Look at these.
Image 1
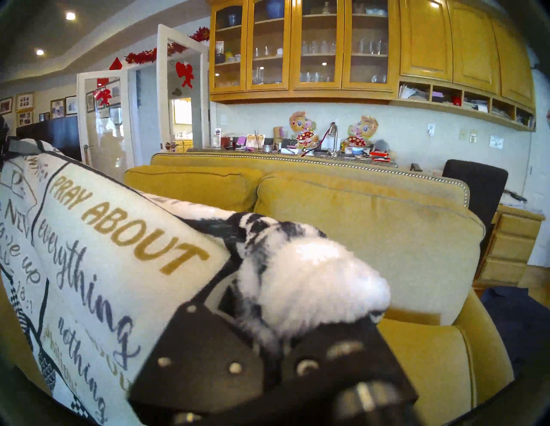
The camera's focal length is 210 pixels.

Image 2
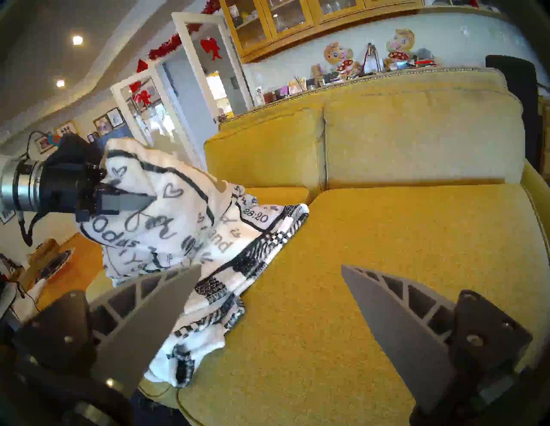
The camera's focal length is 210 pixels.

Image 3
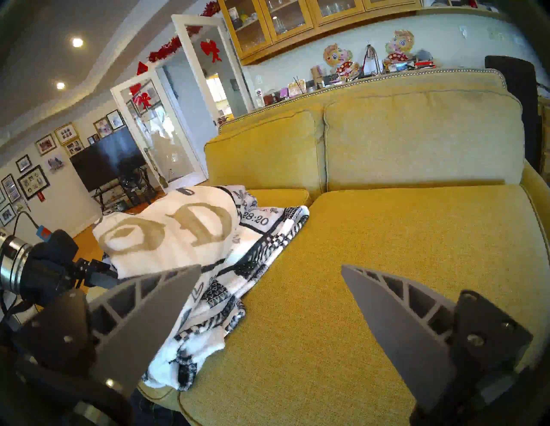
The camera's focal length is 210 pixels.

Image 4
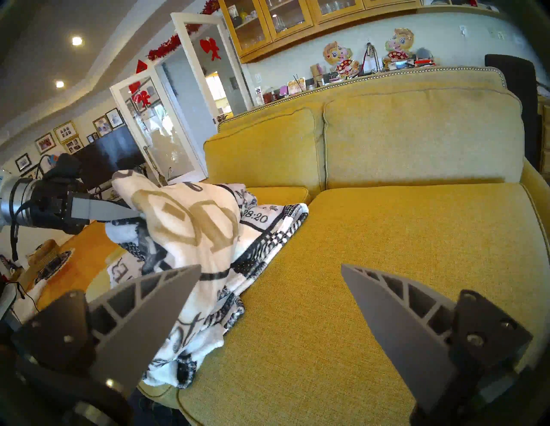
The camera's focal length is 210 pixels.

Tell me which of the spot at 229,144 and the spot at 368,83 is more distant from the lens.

the spot at 229,144

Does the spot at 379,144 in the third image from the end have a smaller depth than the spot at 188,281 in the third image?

nope

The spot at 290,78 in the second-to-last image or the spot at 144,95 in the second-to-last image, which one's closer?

the spot at 290,78 in the second-to-last image

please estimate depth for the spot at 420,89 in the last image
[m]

~0.54m

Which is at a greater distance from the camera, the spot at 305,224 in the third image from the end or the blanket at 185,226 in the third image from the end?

the spot at 305,224 in the third image from the end

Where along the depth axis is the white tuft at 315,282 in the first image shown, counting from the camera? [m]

~0.08m

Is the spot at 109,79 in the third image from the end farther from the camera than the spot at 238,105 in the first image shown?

yep

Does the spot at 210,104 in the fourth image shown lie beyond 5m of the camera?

nope

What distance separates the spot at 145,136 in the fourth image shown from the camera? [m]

~3.40m

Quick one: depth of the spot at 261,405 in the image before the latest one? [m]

~0.22m

